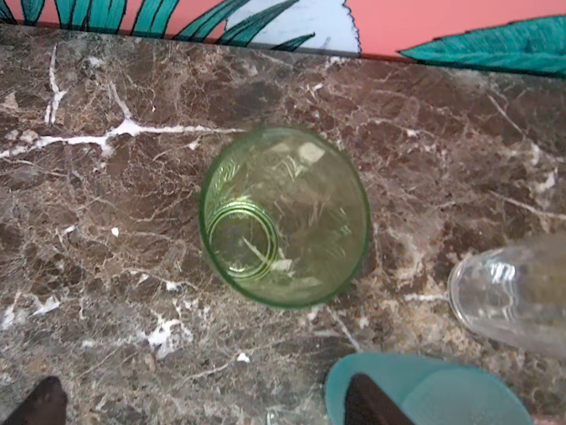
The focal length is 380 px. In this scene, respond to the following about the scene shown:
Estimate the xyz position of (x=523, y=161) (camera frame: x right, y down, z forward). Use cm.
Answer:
(21.4, -4.7, 40.8)

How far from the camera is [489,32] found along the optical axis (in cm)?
38.8

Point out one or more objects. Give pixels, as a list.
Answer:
- short green glass (285, 215)

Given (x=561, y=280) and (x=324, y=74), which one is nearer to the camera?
(x=561, y=280)

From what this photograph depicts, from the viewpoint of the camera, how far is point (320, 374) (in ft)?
1.06

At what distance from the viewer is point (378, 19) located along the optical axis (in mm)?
357

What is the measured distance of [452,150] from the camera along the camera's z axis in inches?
15.38

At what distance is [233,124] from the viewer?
1.108 feet

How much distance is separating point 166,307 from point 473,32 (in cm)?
35.6

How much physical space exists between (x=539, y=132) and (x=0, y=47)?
0.51 metres

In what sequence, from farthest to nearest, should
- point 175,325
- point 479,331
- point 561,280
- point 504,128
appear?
point 504,128, point 479,331, point 175,325, point 561,280

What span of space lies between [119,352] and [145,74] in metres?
0.22

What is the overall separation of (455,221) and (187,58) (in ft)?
0.90

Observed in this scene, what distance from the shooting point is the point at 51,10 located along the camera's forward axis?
0.30 m

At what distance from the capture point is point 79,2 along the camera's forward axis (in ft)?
0.98

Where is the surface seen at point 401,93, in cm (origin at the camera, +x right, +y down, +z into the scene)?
(10.6, -10.7, 38.7)

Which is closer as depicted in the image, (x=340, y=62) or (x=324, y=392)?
(x=324, y=392)

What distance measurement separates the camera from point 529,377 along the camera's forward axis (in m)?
0.37
